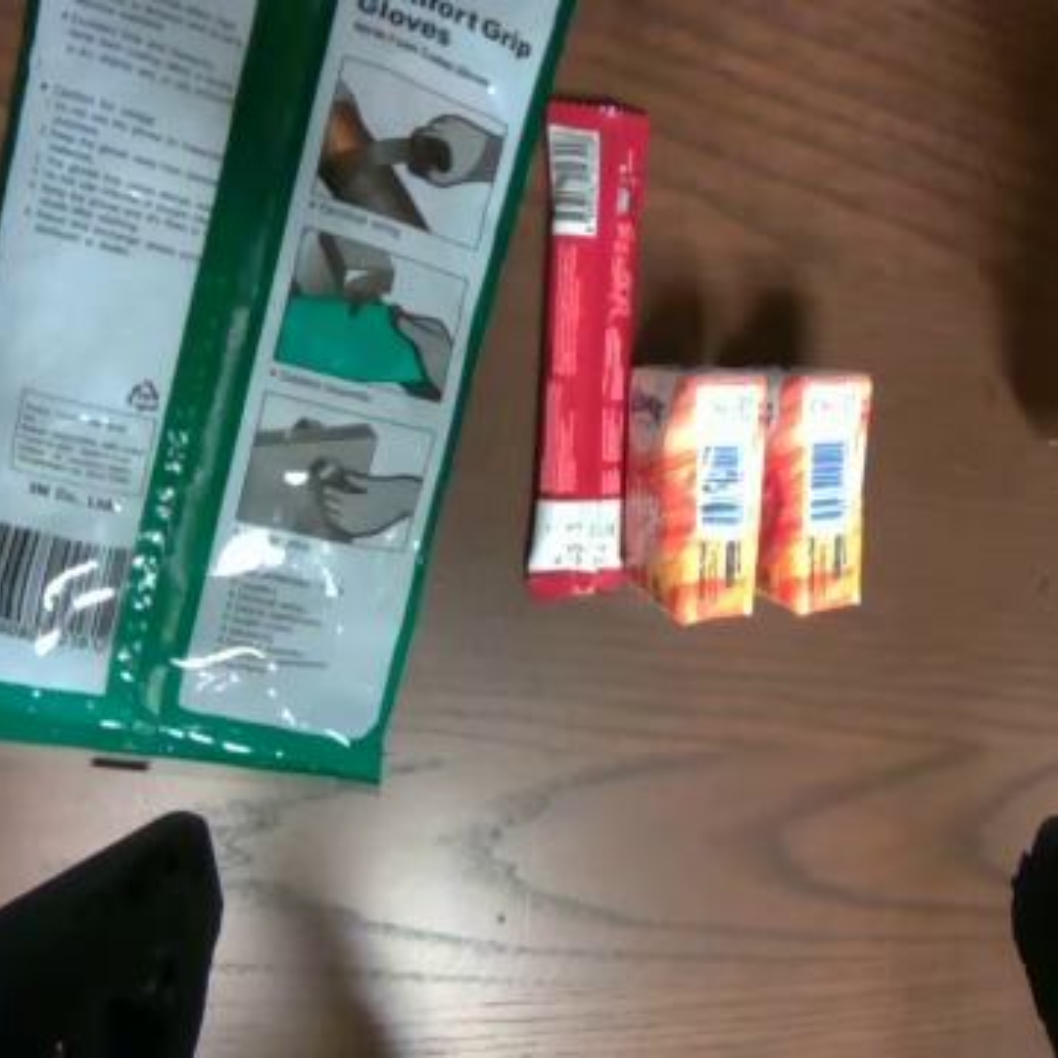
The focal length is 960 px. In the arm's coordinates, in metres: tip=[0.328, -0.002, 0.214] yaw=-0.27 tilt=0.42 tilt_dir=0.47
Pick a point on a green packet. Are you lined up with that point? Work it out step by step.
Green packet: pixel (265, 160)
Going straight down, the gripper lands at: (390, 524)
Gap right in the picture ≈ -0.031 m
Gap up in the picture ≈ 0.104 m
Picture right, in the arm's axes = (cos(yaw), sin(yaw)) = (cos(-0.27), sin(-0.27)) = (0.964, -0.267)
Picture up, in the arm's axes = (-sin(yaw), cos(yaw)) = (0.267, 0.964)
Move = gap right · picture right + gap up · picture up = -0.031 · (0.964, -0.267) + 0.104 · (0.267, 0.964) = (-0.002, 0.109) m
Goal = tip + move = (0.328, -0.002) + (-0.002, 0.109) = (0.326, 0.107) m
Distance to move = √((-0.002)² + 0.109²) = 0.109 m
Lined up (within 0.02 m)? 0.109 ≥ 0.02, so no
